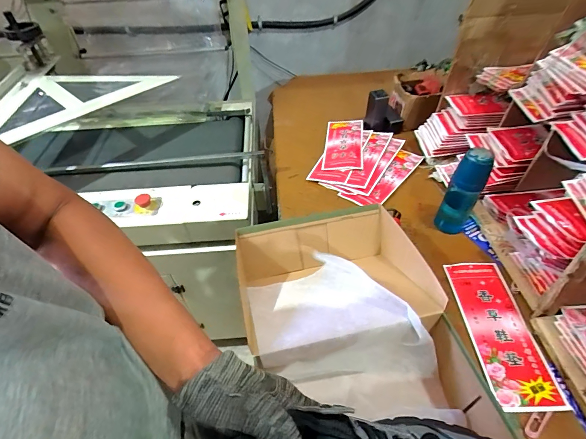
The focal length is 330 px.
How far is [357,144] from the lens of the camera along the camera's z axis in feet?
3.494

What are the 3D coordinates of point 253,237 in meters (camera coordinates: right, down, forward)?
(-0.088, 0.039, 0.724)

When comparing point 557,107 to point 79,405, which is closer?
point 79,405

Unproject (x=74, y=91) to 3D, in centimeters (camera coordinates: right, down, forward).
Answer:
(-72.4, -42.5, 109.0)

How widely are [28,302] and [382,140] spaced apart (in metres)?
1.013

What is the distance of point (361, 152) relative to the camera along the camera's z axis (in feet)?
3.403

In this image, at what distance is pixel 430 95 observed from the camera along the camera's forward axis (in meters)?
1.020

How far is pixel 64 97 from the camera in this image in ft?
3.423

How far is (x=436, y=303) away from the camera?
56.0cm

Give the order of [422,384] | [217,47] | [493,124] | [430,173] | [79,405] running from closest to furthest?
[79,405] < [422,384] < [493,124] < [430,173] < [217,47]

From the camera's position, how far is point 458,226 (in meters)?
0.824

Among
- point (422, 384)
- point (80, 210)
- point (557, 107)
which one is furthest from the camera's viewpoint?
point (557, 107)

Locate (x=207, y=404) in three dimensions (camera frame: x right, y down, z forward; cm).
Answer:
(-6.8, 14.8, 26.2)

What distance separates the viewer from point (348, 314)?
1.875 ft

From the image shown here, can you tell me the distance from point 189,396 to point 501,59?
1016mm

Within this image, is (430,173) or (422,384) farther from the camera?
(430,173)

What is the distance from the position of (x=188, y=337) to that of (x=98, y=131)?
117.2 centimetres

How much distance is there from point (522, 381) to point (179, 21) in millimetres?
1782

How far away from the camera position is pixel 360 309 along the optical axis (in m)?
0.580

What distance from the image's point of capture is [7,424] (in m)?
0.202

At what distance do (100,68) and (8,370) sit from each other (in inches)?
63.51

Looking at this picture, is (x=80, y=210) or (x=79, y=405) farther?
(x=80, y=210)

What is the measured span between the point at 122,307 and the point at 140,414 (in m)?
0.094
